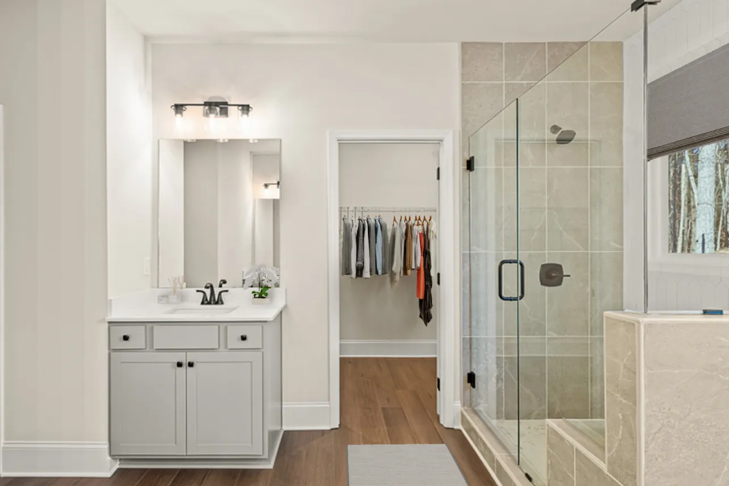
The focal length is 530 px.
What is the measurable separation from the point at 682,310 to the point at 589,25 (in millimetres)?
2512

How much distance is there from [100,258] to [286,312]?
1.27m

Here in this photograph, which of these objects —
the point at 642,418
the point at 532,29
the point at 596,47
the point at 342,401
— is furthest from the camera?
the point at 342,401

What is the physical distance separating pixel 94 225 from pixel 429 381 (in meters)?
3.25

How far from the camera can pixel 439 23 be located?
3.37 m

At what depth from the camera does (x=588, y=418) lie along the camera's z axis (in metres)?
1.91

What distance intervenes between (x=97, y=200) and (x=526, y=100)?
7.70 ft

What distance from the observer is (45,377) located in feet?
9.49

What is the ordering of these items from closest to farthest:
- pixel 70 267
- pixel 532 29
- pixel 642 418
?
pixel 642 418 < pixel 70 267 < pixel 532 29

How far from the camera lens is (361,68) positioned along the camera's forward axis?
371 centimetres

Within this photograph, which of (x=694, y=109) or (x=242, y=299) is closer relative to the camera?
(x=694, y=109)

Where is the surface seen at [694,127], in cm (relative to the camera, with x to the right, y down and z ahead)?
(93, -33, 157)

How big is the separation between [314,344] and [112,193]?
1.63m

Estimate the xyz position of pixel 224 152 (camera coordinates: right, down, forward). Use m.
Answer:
(-0.97, -0.63, 3.64)

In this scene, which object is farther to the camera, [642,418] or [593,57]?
[593,57]

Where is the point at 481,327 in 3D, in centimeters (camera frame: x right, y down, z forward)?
(75, 55, 346)

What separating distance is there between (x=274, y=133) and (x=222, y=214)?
66cm

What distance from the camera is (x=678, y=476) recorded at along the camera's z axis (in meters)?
1.51

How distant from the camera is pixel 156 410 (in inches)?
115

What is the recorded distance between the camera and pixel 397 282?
5953 mm

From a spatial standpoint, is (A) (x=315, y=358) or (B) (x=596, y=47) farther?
(A) (x=315, y=358)

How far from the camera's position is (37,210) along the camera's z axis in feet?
9.50

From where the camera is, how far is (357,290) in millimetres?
5944
